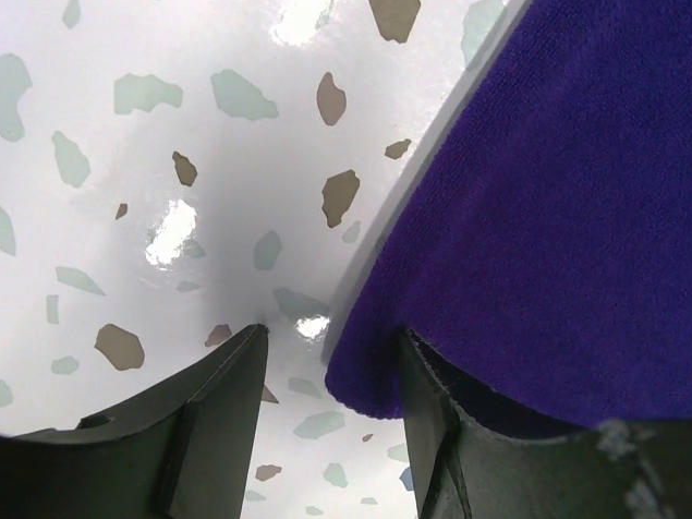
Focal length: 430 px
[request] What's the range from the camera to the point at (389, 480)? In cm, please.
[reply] ~18.8 centimetres
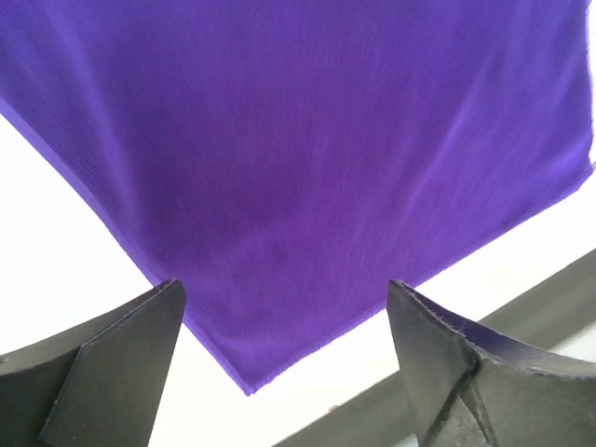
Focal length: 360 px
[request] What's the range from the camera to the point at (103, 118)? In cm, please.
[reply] ~16.0 centimetres
